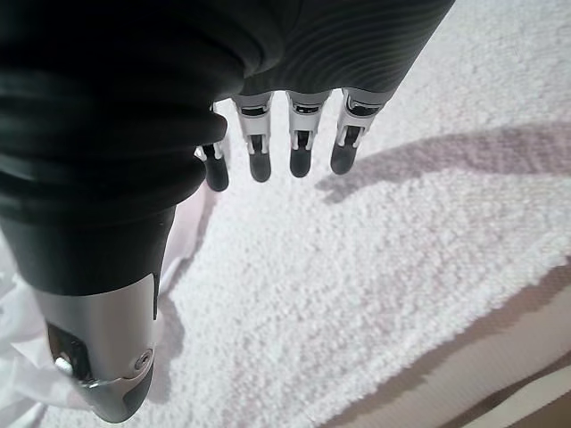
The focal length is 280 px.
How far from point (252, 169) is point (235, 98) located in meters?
0.05

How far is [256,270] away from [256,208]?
5.8 centimetres

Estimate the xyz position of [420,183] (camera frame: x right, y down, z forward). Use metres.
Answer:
(0.103, -0.031, 0.199)

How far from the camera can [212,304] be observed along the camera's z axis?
24.1cm

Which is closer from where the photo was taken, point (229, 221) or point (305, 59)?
point (305, 59)

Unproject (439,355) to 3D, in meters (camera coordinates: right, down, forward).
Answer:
(0.110, 0.085, 0.190)

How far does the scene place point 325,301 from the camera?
0.675 ft

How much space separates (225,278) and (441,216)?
0.560ft

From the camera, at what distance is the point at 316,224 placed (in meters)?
0.22

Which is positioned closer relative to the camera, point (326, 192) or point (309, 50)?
point (309, 50)

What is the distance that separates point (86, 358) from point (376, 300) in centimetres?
17.2

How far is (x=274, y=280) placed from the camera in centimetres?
22.4

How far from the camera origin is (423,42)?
8.2 centimetres

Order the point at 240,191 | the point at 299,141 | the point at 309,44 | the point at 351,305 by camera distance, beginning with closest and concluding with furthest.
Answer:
the point at 309,44 < the point at 299,141 < the point at 351,305 < the point at 240,191

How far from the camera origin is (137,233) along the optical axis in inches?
2.52

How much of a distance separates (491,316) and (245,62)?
208 millimetres

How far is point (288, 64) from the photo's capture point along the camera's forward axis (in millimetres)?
87

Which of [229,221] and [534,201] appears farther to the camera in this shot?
[229,221]

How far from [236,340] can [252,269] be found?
5.6 cm

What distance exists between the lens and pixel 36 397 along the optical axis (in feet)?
0.98

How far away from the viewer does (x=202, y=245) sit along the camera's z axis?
0.27 metres

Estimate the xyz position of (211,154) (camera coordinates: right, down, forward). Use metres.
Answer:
(-0.029, -0.034, 0.132)

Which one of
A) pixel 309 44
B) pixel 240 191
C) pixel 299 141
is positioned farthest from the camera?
pixel 240 191
